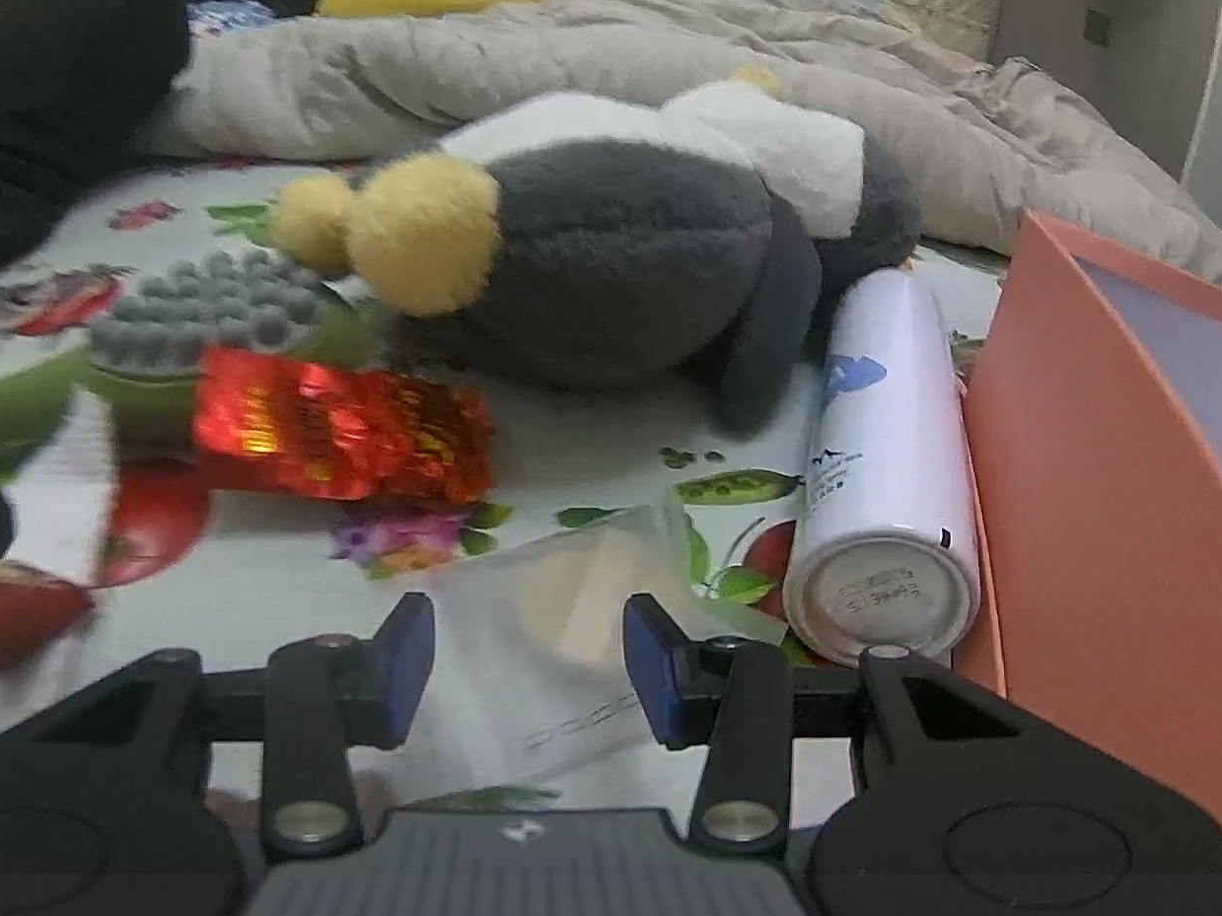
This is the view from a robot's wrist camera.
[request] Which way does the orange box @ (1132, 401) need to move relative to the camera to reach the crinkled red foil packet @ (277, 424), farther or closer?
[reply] Farther.
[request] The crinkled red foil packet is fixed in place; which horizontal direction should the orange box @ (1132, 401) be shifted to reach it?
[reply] Left.
